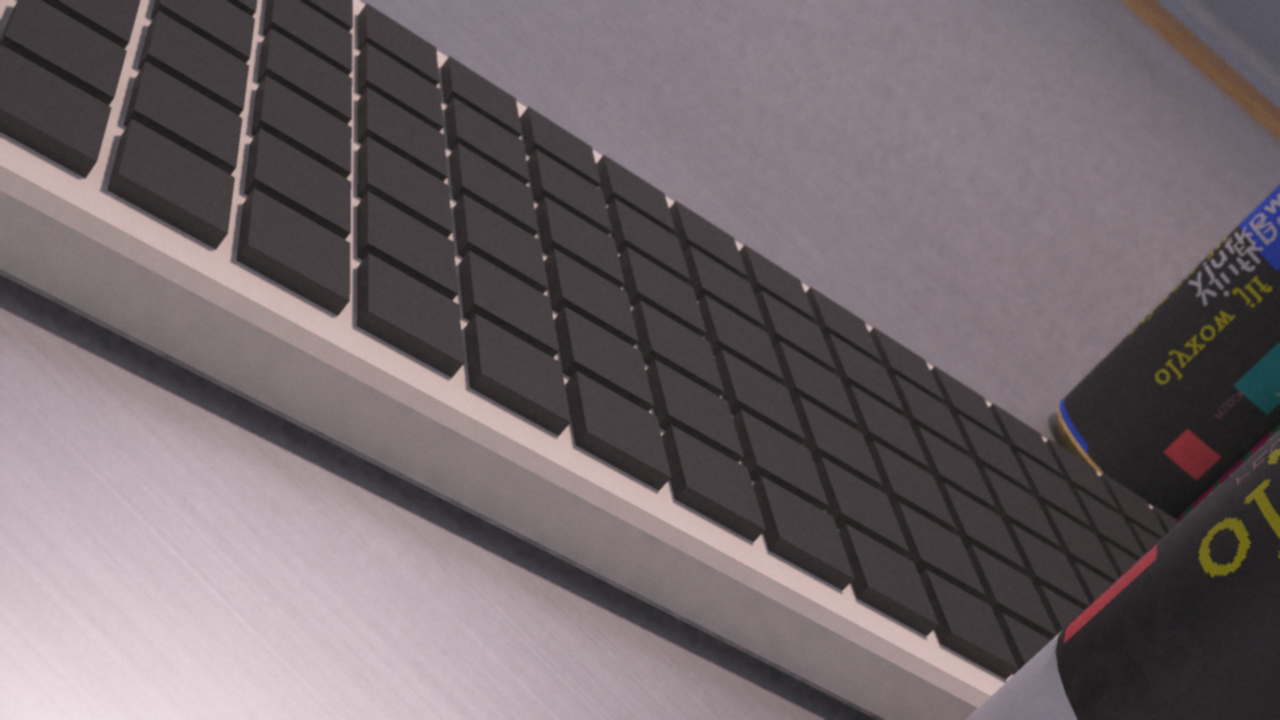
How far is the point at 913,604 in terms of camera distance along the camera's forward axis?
0.951 feet

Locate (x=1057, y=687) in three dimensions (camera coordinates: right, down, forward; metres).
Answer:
(0.057, 0.045, 0.242)

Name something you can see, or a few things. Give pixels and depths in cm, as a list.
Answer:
- keyboard [540, 341]: 27.2 cm

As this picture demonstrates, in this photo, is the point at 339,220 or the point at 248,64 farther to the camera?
the point at 248,64

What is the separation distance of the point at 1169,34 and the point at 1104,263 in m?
1.427

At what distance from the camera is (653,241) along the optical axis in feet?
1.113

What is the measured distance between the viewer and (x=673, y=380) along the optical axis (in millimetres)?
294

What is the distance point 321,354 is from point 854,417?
0.439 feet

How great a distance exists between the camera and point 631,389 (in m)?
0.281

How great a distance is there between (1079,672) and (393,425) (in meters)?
0.099

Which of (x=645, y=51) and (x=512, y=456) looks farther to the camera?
(x=645, y=51)

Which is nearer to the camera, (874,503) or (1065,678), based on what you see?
(1065,678)

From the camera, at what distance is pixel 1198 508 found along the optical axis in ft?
0.796

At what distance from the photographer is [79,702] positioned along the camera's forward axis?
17.8 cm

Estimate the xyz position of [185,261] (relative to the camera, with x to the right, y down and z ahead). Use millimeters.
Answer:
(-59, -13, 227)

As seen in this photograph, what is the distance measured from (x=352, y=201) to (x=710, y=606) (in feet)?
0.273

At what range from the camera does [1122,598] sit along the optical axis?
0.793 ft

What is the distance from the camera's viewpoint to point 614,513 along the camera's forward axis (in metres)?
0.256
